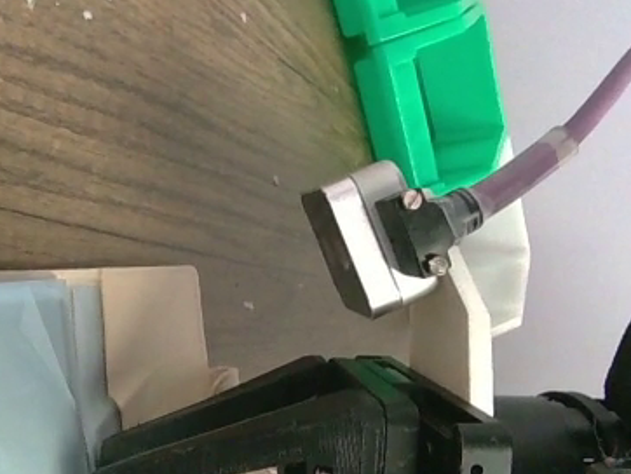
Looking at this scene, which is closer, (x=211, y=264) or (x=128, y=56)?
(x=128, y=56)

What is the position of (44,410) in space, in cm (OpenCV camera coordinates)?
(-7.4, 4.7, 17.9)

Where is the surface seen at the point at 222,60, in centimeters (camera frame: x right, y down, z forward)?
(-4.5, -8.5, 32.8)

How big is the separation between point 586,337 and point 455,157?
0.299 meters

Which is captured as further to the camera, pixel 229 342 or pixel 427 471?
pixel 229 342

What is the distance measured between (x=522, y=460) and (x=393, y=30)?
34.2cm

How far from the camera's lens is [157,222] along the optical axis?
0.260 meters

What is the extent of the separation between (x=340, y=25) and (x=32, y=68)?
1.038 feet

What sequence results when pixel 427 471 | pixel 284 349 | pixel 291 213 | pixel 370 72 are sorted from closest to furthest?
pixel 427 471 → pixel 284 349 → pixel 291 213 → pixel 370 72

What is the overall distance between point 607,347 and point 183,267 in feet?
1.983

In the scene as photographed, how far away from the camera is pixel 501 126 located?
2.064 ft

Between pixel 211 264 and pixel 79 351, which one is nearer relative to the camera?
pixel 79 351

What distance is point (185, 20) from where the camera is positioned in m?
0.303

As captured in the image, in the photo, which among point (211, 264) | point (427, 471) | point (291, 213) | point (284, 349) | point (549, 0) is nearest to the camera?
point (427, 471)

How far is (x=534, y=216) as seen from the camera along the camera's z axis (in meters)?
0.789

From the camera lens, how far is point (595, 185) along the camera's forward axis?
2.525 feet

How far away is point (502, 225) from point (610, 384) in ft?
1.547

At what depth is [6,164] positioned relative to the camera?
7.64 inches

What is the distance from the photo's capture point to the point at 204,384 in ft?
0.866

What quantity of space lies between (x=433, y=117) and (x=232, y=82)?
0.346 metres

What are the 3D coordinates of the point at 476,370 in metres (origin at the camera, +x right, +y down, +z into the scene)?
(0.043, 0.036, 0.187)

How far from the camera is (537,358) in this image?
0.767 metres

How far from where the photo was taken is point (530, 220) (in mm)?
791
